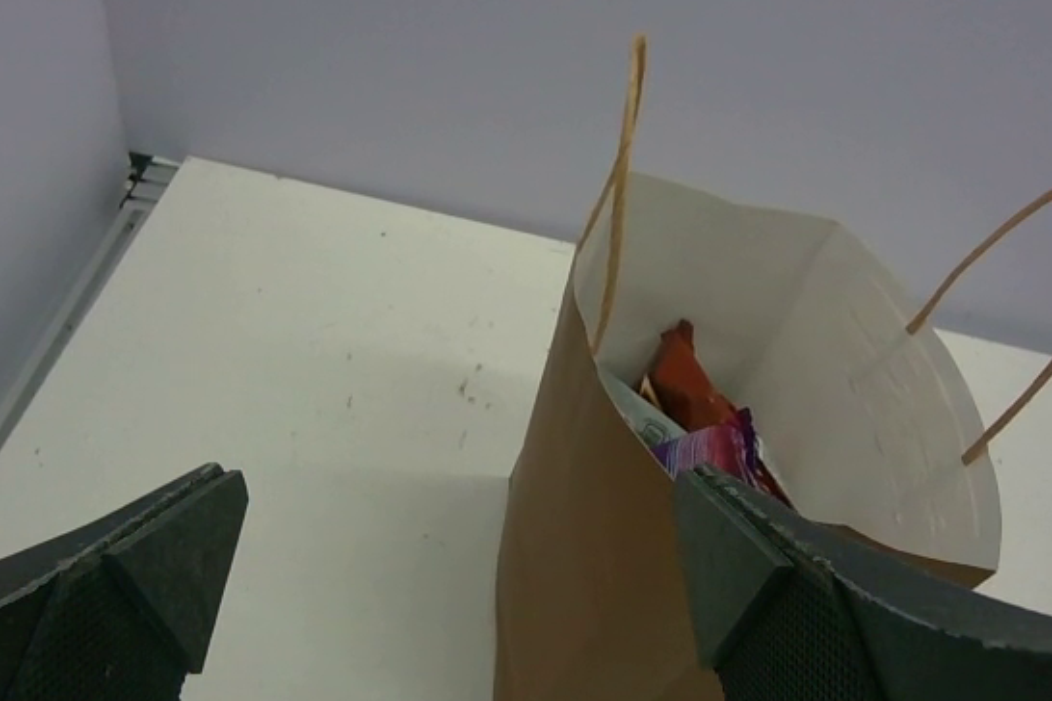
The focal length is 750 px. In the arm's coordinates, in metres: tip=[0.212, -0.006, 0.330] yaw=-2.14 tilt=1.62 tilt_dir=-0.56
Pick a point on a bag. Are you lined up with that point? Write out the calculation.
Bag: at (814, 339)
Going straight down, the gripper lands: below the picture
Offset right in the picture: about 0.207 m
Offset up in the picture: about 0.211 m
Picture right, in the arm's axes = (cos(yaw), sin(yaw)) = (cos(-2.14), sin(-2.14)) = (-0.539, -0.842)
Picture up, in the arm's axes = (-sin(yaw), cos(yaw)) = (0.842, -0.539)
Move = offset right * picture right + offset up * picture up = 0.207 * (-0.539, -0.842) + 0.211 * (0.842, -0.539) = (0.066, -0.288) m
Goal = tip + move = (0.212, -0.006) + (0.066, -0.288) = (0.278, -0.294) m
Length of the move = sqrt(0.066^2 + (-0.288)^2) = 0.295 m
Lined up (within 0.02 m)? 0.295 >= 0.02, so no
